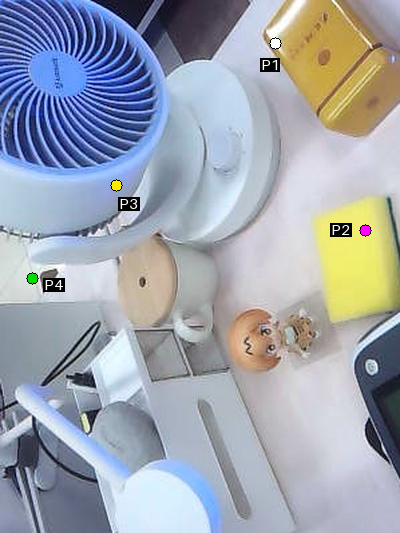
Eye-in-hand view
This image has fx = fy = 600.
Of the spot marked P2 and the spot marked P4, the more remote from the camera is the spot marked P4.
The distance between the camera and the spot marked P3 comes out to 0.513 m.
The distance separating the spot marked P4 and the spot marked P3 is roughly 2.177 m.
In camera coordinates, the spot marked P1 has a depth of 0.563 m.
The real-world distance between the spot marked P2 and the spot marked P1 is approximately 0.200 m.
